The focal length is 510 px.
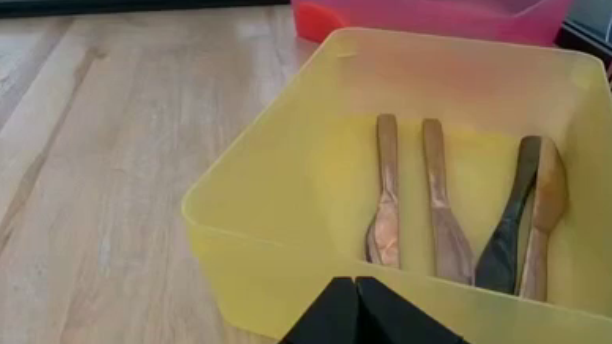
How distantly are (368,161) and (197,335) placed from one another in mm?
179

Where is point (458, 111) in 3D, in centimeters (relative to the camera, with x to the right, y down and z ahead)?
(11.9, -4.7, 40.2)

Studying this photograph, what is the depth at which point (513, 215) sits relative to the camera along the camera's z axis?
30.8 centimetres

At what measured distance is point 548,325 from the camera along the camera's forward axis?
17.3cm

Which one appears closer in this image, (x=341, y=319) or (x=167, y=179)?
(x=341, y=319)

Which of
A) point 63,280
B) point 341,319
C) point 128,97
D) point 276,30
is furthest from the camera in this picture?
point 276,30

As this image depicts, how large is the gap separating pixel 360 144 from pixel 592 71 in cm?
16.4

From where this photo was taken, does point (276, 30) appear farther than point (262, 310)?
Yes

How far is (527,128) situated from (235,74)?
0.260 meters

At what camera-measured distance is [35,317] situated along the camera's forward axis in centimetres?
24.8

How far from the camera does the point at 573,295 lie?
0.254 meters

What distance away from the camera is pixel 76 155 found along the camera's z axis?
14.61 inches

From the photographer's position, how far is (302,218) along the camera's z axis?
0.312 m

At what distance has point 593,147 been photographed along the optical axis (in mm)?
311

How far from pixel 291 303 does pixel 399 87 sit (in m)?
0.241

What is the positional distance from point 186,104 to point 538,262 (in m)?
0.299

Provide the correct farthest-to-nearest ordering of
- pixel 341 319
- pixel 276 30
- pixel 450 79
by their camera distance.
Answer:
pixel 276 30, pixel 450 79, pixel 341 319

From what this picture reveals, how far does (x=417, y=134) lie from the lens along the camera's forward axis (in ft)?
1.287

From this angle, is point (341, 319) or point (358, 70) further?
point (358, 70)

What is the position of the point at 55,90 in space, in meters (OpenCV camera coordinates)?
(-0.224, -0.072, 0.459)

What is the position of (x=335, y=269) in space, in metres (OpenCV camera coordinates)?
(0.011, 0.037, 0.190)

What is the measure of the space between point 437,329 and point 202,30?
55.9 cm

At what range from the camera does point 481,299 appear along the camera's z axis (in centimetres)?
17.5
